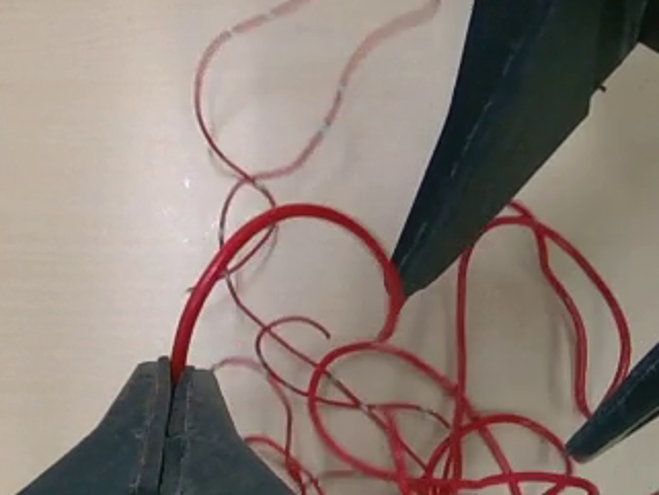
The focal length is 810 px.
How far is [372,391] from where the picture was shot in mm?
266

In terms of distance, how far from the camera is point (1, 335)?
10.43 inches

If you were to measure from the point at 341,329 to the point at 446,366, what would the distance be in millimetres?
36

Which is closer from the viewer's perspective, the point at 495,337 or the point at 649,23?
the point at 649,23

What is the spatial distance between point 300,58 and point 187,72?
0.042 metres

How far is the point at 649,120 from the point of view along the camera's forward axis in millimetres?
296

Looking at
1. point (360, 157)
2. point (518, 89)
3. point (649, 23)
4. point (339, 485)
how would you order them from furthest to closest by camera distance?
point (360, 157), point (339, 485), point (649, 23), point (518, 89)

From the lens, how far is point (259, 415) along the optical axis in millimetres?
262

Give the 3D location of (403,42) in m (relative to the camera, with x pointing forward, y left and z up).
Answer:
(0.301, -0.026, 0.074)

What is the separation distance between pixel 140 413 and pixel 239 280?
6.42 inches

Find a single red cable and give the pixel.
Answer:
(235,253)

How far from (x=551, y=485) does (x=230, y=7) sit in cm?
20.0

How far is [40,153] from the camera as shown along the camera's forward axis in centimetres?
28.4

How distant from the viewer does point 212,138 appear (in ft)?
0.946

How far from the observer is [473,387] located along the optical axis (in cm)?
26.9

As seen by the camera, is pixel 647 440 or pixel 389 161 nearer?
pixel 647 440

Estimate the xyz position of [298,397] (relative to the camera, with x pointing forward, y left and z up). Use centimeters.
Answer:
(26.5, 1.1, -5.0)

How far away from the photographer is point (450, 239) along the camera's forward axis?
0.173 metres
